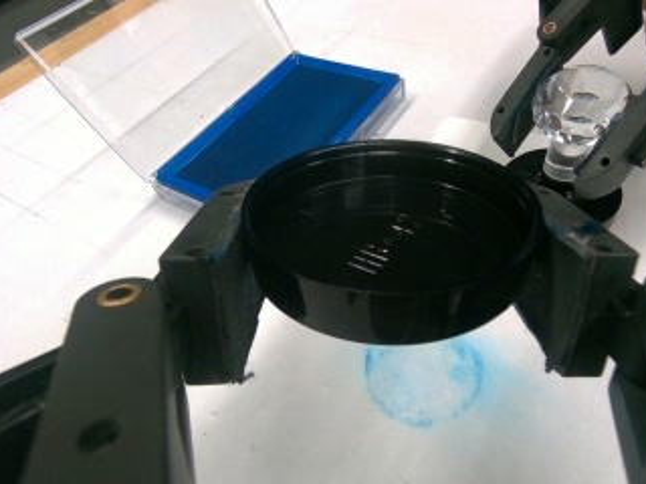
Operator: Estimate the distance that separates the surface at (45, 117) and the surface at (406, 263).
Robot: 35.6 centimeters.
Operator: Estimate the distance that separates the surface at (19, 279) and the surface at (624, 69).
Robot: 37.0 centimeters.
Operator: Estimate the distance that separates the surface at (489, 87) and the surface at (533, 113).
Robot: 11.5 centimeters.
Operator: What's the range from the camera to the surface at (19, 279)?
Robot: 24.0 centimeters.
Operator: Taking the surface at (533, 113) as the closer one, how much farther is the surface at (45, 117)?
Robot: 17.5 centimeters.
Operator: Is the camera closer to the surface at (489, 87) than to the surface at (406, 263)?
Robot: No.
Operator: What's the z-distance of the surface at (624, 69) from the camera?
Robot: 25.6 centimeters.
